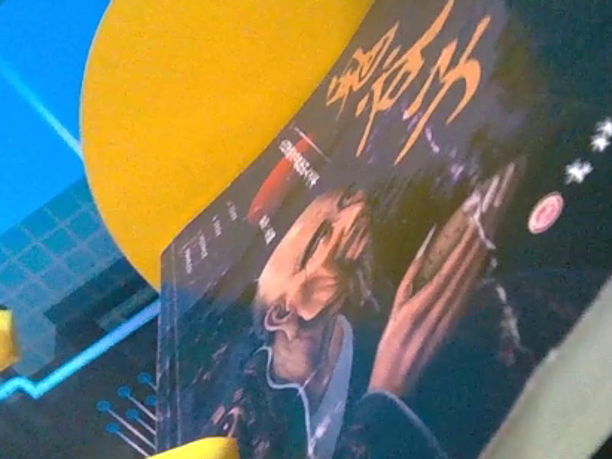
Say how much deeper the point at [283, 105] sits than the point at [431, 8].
roughly 3.6 inches

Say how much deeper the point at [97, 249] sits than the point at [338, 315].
roughly 25.7 inches

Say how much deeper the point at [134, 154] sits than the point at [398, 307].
roughly 6.0 inches

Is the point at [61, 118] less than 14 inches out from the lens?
no

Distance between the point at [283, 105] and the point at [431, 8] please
roughly 4.0 inches

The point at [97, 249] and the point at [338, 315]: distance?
roughly 27.8 inches

